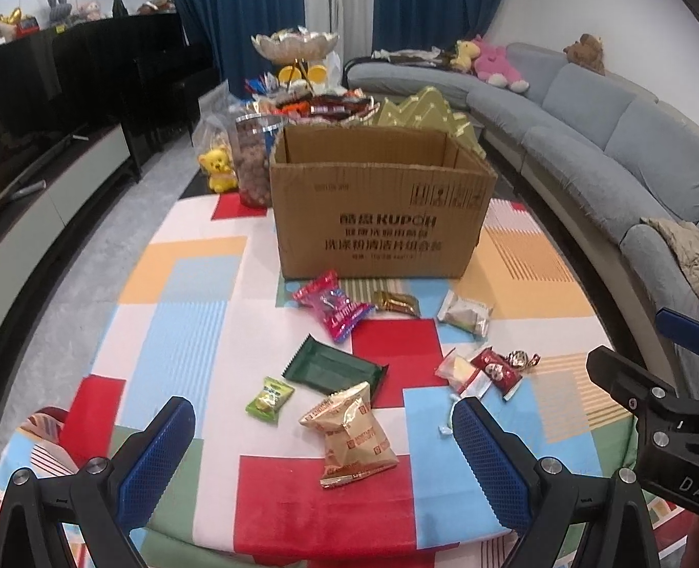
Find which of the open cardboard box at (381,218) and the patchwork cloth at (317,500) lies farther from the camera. The open cardboard box lies farther out.
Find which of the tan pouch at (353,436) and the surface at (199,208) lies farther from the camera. The surface at (199,208) lies farther out.
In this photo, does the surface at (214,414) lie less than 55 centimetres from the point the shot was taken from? yes
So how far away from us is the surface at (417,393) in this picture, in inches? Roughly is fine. 11 inches.
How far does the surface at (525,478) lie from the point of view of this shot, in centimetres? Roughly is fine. I'd estimate 6 centimetres.
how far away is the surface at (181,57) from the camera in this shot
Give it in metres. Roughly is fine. Maybe 1.50 metres.
